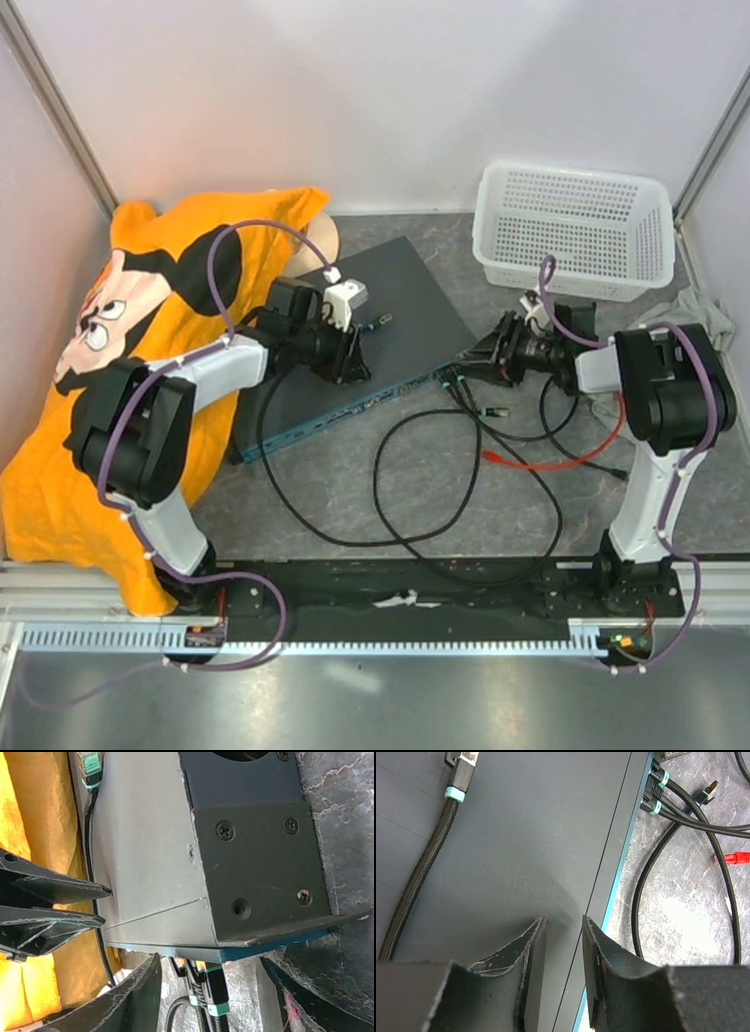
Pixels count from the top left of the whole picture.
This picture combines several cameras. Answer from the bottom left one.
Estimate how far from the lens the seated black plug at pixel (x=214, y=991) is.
It's about 15.0 cm away.
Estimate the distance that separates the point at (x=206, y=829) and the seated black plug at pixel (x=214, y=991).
Straight line: 7.8 cm.
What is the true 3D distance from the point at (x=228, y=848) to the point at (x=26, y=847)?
Just about 40.2 cm.
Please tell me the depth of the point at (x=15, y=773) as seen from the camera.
Its depth is about 43.0 cm.
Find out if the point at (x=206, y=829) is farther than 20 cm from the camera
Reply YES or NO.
NO
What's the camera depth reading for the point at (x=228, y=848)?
10.5 cm or so.
